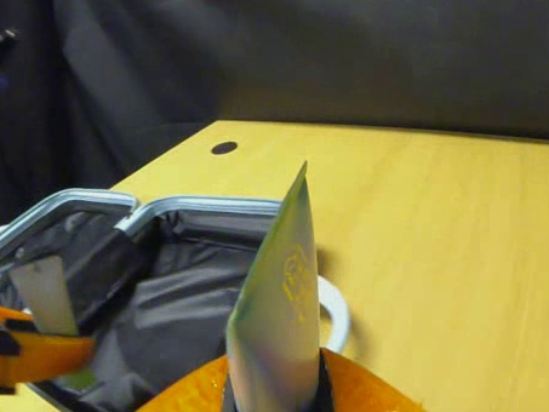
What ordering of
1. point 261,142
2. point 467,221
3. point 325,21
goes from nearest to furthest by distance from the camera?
1. point 467,221
2. point 325,21
3. point 261,142

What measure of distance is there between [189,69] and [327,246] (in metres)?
0.58

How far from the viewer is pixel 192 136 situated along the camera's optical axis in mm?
850

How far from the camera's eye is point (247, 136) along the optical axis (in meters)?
0.79

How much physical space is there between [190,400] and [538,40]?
66.7 cm

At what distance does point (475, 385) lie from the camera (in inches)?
10.57

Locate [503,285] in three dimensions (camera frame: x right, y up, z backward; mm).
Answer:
(239, -98, -352)

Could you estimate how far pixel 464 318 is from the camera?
1.097ft

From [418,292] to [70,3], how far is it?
44.11 inches

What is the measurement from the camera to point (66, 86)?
3.305 feet

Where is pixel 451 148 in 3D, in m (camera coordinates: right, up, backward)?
(0.296, 0.106, -0.597)

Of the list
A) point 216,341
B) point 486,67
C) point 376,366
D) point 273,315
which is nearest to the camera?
point 273,315

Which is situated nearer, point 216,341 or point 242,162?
point 216,341

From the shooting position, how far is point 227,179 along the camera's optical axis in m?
0.66

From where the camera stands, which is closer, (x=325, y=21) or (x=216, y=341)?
(x=216, y=341)

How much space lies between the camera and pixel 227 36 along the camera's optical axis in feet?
2.32

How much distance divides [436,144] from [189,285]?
47.3 centimetres

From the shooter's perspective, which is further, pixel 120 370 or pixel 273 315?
pixel 120 370

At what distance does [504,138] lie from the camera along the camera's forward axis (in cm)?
58.5

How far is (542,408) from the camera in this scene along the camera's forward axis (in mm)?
224

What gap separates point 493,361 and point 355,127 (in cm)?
55.3

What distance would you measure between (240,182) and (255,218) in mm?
215

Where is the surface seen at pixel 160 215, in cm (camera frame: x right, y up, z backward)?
(-14.6, -1.4, -48.5)
